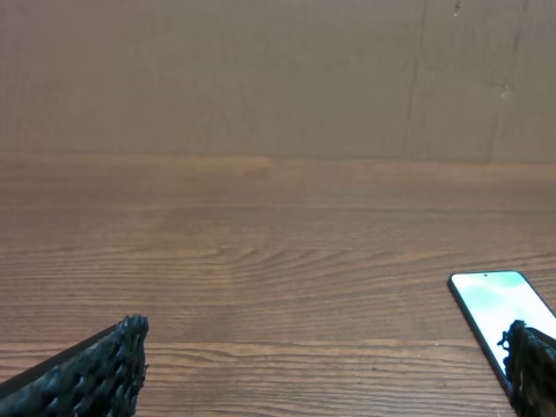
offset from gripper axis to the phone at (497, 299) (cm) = right: 14.9, down: 14.9
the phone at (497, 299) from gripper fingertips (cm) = 28.9
